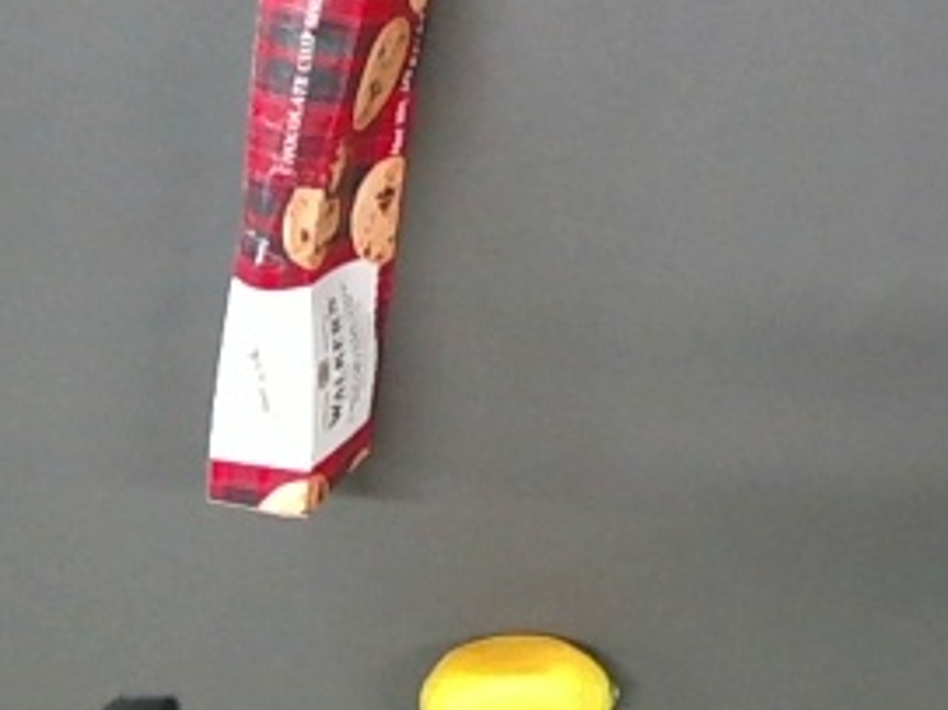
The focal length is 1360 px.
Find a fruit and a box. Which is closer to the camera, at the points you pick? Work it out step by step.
Fruit: at (515, 708), depth ≈ 56.2 cm
Box: at (330, 201), depth ≈ 49.2 cm
Comparison: 49.2 < 56.2
Closer to the camera: box
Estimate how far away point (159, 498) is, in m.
0.581
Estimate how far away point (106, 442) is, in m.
0.576
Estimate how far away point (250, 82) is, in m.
0.546
